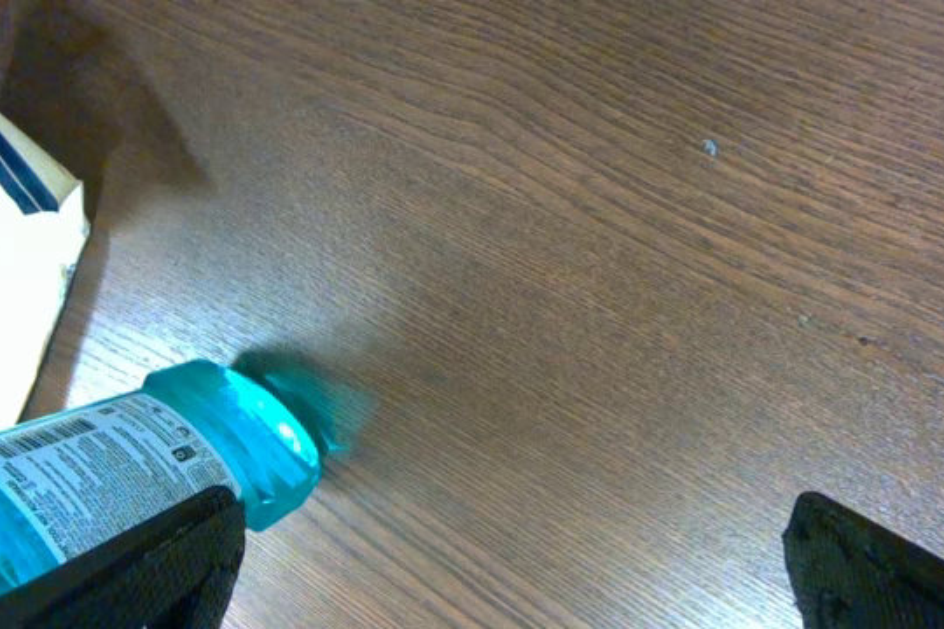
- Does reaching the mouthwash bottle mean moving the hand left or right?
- left
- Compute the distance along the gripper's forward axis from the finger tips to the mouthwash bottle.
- approximately 0.054 m
